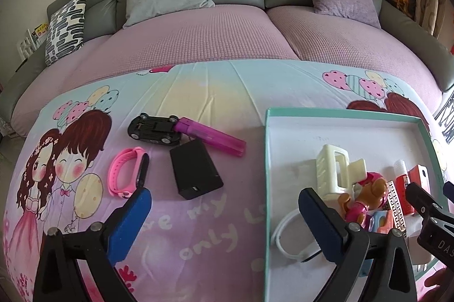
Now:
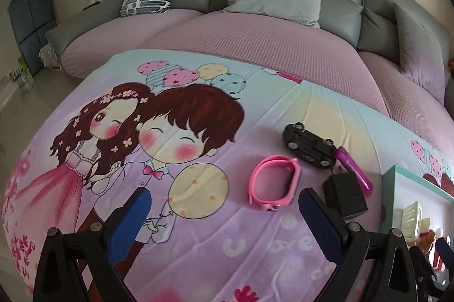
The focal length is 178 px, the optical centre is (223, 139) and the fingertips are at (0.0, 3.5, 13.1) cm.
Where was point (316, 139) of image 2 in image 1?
[157, 121]
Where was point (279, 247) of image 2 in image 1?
[141, 229]
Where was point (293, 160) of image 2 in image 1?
[136, 149]
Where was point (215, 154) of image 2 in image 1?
[93, 165]
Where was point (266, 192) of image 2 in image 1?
[124, 183]
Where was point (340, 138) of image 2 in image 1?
[200, 107]
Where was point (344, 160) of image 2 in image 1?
[185, 130]
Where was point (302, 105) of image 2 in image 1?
[162, 92]
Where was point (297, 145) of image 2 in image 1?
[137, 134]
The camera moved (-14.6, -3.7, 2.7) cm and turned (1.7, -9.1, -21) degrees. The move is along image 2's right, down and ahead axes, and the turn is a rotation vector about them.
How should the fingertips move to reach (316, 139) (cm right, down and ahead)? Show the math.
Match in image 1: (157, 121)
Lens distortion: too large to triangulate
Estimated depth ≈ 19.3 cm
Right of the camera ≈ 11.1 cm
Down from the camera ≈ 0.0 cm
From the fingertips = (right, down, depth) − fingertips = (11.1, 0.0, 19.3) − (0.0, 3.5, 13.1) = (11.1, -3.5, 6.2) cm
If I closed now, would that point be between the fingertips? no
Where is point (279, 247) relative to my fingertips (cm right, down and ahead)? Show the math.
Match in image 1: (141, 229)
Lens distortion: too large to triangulate
Estimated depth ≈ 14.3 cm
Right of the camera ≈ 5.3 cm
Down from the camera ≈ 10.5 cm
From the fingertips = (right, down, depth) − fingertips = (5.3, 10.5, 14.3) − (0.0, 3.5, 13.1) = (5.3, 7.0, 1.2) cm
If I closed now, would that point be between the fingertips? no
